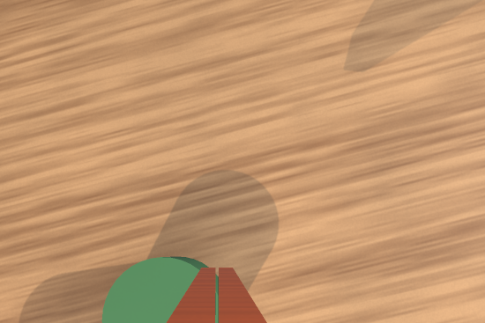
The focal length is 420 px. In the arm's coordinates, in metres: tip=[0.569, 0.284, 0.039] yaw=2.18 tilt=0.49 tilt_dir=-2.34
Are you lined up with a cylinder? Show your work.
Cylinder: pixel (146, 305)
Going straight down, the gripper lands at: (232, 270)
Offset right in the image ≈ -0.029 m
Offset up in the image ≈ -0.012 m
Image right, in the arm's axes = (cos(yaw), sin(yaw)) = (cos(2.18), sin(2.18)) = (-0.572, 0.820)
Image up, in the arm's axes = (-sin(yaw), cos(yaw)) = (-0.820, -0.572)
Move = offset right × image right + offset up × image up = -0.029 × (-0.572, 0.820) + (-0.012) × (-0.820, -0.572) = (0.026, -0.017) m
Goal = tip + move = (0.569, 0.284) + (0.026, -0.017) = (0.595, 0.267) m
Distance to move = √(0.026² + (-0.017)²) = 0.031 m
Lined up (within 0.02 m)? 0.031 ≥ 0.02, so no
